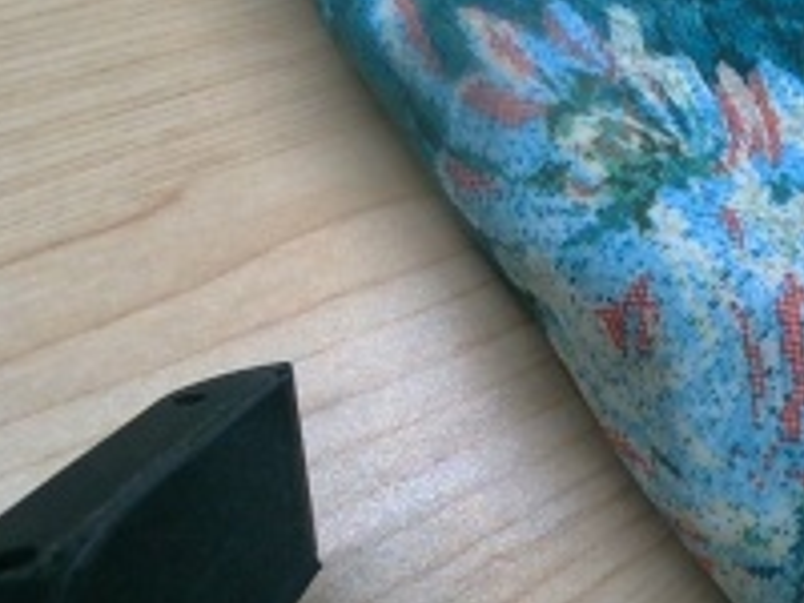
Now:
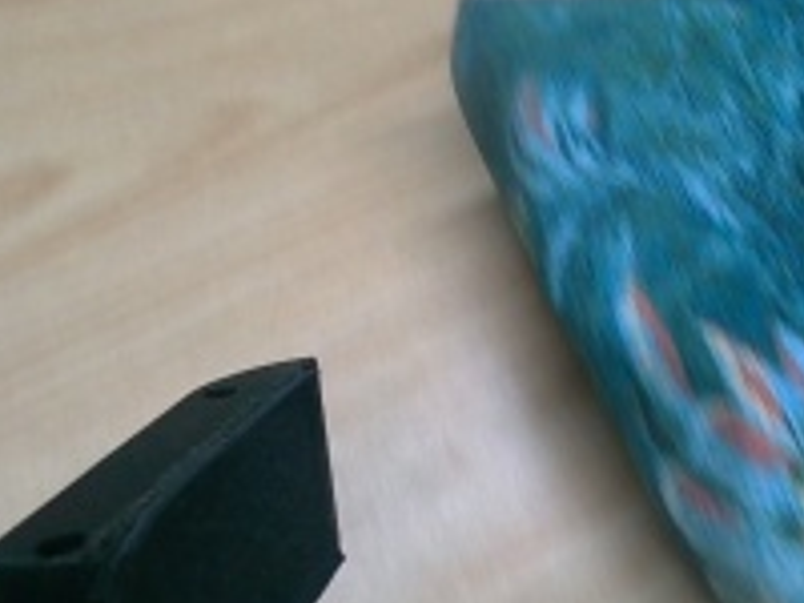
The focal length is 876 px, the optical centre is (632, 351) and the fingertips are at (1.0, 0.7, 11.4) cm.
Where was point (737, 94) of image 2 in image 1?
out of view
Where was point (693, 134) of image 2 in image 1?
out of view
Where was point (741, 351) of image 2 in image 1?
[499, 23]
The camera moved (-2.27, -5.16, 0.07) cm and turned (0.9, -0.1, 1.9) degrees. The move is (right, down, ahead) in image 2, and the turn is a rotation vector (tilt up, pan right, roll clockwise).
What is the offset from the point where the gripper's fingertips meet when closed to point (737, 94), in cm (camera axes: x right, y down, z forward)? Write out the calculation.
Same point in image 1: out of view, so can't triangulate
Depth by eye ≈ 16.8 cm
Right of the camera = (x − centre x) × depth / focal length = (737 − 632) × 16.8 / 876 = 2.0 cm
Down from the camera = (y − centre y) × depth / focal length = (94 − 351) × 16.8 / 876 = -4.9 cm
Offset = (right, down, depth) − fingertips = (2.0, -4.9, 16.8) − (1.0, 0.7, 11.4) = (1.0, -5.6, 5.4) cm
Would closing now pinch that exact spot? no
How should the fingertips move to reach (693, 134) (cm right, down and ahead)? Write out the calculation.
Same point in image 1: out of view, so can't triangulate
Depth by eye ≈ 15.8 cm
Right of the camera = (x − centre x) × depth / focal length = (693 − 632) × 15.8 / 876 = 1.1 cm
Down from the camera = (y − centre y) × depth / focal length = (134 − 351) × 15.8 / 876 = -3.9 cm
Offset = (right, down, depth) − fingertips = (1.1, -3.9, 15.8) − (1.0, 0.7, 11.4) = (0.1, -4.6, 4.4) cm
Would closing now pinch that exact spot? no
